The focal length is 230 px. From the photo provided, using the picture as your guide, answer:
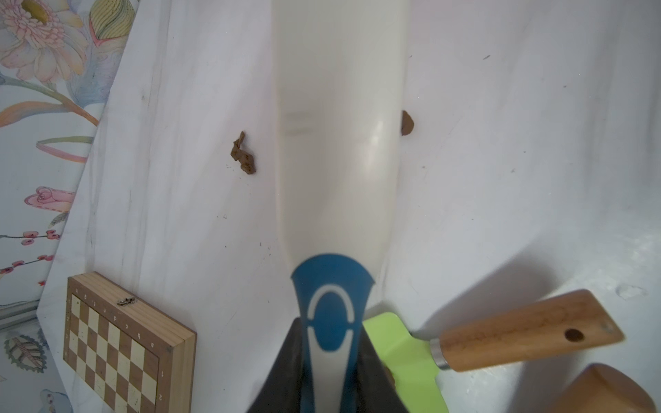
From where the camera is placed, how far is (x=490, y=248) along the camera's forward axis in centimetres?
14.8

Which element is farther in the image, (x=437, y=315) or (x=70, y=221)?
(x=70, y=221)

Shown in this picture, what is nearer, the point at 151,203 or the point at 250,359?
the point at 250,359

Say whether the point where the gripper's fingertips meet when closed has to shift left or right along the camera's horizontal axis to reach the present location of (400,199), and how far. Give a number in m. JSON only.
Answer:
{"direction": "right", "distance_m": 0.053}

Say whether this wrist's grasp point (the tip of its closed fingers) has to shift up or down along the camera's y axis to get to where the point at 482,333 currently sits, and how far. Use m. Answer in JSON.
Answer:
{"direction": "down", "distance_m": 0.020}

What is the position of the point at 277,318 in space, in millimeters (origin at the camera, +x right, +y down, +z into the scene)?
(-47, 103, 218)

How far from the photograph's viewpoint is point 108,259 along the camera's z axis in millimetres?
343

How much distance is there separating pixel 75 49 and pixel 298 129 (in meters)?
0.46

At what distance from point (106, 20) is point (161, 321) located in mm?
390

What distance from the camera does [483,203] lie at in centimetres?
14.9

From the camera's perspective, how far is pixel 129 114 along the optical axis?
313 millimetres

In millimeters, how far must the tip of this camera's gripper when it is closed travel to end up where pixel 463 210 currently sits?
117

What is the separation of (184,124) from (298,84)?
265 mm

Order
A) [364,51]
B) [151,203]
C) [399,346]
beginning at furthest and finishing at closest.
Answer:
1. [151,203]
2. [399,346]
3. [364,51]

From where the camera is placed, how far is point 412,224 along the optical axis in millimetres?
167

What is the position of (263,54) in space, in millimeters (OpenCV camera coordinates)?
(-61, -129, 219)

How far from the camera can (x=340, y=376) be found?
0.208 feet

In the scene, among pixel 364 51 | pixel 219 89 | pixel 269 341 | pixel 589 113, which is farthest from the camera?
pixel 219 89

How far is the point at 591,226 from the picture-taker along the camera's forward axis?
12.9 centimetres

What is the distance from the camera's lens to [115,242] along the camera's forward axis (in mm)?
335

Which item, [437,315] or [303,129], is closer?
[303,129]

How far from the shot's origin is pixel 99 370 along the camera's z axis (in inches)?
11.87

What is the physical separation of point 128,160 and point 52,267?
12.21 inches

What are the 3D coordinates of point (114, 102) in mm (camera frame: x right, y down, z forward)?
(-303, -131, 328)

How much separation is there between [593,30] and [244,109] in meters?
0.25

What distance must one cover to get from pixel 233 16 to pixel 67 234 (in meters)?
0.46

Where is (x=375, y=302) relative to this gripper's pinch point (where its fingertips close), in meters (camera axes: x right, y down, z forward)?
(0.037, 0.023, 0.085)
